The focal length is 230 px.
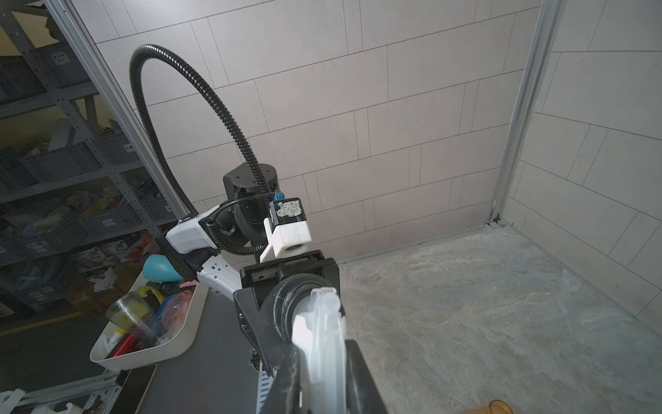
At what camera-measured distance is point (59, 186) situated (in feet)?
5.477

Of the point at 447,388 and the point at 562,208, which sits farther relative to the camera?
the point at 562,208

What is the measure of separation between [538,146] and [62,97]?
2391 millimetres

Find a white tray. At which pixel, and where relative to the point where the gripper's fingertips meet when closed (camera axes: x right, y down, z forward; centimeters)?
(143, 344), offset (-50.6, 27.9, 56.3)

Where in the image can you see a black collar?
(287, 307)

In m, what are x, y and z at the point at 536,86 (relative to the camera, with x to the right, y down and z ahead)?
(0.567, -0.327, 0.609)

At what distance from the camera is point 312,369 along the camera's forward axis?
3.09 inches

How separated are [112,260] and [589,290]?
2973 mm

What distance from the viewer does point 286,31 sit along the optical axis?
1.716ft

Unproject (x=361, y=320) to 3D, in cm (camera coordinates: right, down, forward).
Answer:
(11.1, 25.3, 62.7)

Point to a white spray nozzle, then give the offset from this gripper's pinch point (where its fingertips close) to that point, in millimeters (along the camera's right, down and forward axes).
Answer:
[322,336], offset (0, -10, -9)

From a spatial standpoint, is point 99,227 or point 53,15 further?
point 99,227

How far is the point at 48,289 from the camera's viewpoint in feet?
6.879

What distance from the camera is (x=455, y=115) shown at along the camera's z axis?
66.0cm

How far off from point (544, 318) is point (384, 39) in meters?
0.716

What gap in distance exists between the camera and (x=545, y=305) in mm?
558

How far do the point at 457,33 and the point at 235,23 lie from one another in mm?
519

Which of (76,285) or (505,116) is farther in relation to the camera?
(76,285)

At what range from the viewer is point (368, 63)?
572 mm

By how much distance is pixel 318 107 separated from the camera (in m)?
0.611
